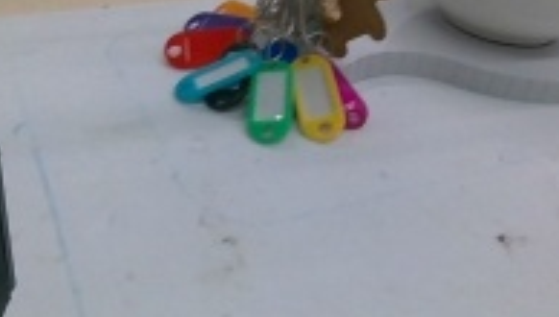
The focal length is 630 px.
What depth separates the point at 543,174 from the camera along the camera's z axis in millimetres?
307

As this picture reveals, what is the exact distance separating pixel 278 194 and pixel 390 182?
5.3 cm

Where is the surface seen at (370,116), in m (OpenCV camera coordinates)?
(0.046, -0.022, 0.326)

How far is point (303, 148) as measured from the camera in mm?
299

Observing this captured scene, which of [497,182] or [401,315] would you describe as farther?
[497,182]

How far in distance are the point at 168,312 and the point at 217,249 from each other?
0.114 ft

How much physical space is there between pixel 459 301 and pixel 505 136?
0.398ft

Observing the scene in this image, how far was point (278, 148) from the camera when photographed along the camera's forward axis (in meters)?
0.296

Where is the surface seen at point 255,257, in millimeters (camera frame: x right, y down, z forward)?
(-10, 38, 241)

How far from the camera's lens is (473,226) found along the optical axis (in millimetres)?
271

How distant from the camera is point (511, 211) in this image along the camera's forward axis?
28.2cm

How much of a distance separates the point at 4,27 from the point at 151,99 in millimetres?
111

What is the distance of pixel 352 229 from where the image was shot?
0.853 feet

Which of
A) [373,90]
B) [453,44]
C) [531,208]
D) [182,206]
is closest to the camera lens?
[182,206]

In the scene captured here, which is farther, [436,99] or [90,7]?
[90,7]

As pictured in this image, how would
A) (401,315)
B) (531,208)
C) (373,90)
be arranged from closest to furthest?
1. (401,315)
2. (531,208)
3. (373,90)

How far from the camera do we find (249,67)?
316 millimetres

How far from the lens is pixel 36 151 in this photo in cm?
27.2

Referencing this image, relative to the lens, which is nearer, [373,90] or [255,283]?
[255,283]

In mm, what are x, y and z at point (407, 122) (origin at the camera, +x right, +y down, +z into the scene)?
(66, -19, 328)

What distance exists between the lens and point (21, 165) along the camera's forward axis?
263mm

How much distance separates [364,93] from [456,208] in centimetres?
9.3

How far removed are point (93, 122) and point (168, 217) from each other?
74 millimetres
